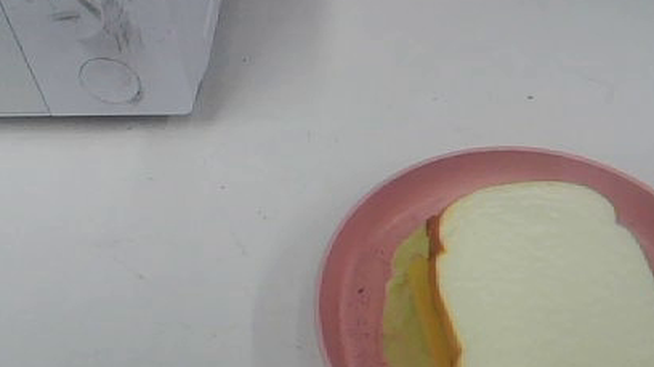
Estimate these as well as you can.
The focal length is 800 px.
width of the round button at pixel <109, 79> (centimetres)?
3.5 cm
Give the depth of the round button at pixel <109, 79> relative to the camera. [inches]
19.3 in
